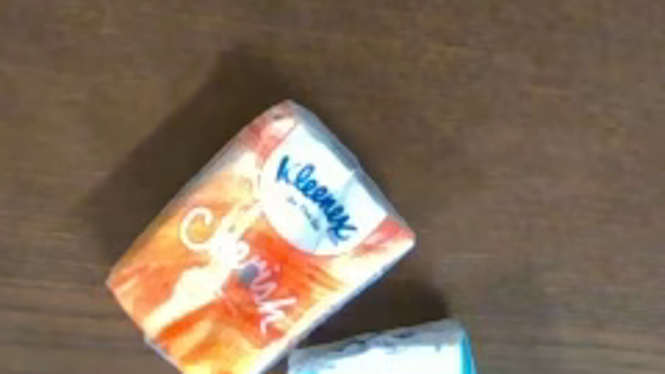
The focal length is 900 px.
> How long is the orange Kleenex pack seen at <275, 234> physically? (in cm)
around 7.7 cm
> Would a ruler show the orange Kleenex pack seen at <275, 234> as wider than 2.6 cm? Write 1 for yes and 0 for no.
1
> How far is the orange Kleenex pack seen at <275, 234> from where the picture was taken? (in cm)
around 25.1 cm
